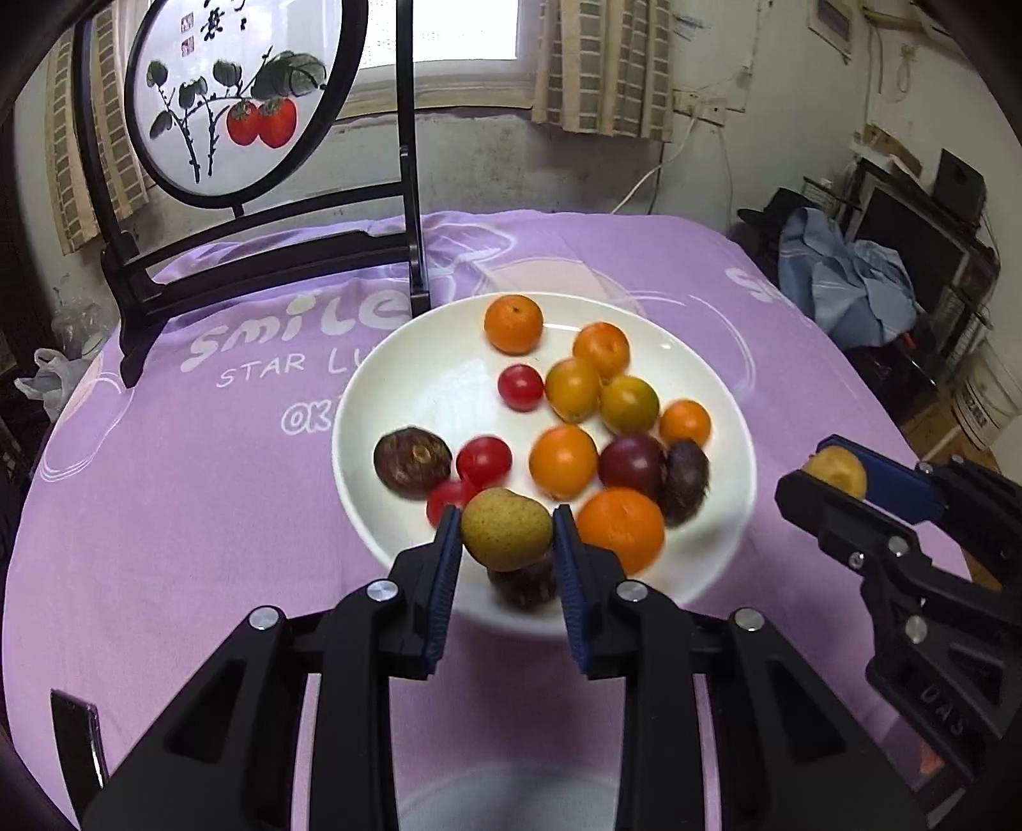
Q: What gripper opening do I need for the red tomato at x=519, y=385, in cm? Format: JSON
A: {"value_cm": 2.9}
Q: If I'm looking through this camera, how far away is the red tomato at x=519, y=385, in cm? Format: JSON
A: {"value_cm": 24.7}
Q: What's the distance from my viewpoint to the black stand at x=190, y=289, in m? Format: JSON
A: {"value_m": 0.305}
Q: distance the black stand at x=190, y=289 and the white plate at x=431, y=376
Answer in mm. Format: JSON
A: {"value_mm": 310}
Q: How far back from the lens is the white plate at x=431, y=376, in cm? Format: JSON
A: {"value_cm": 27.1}
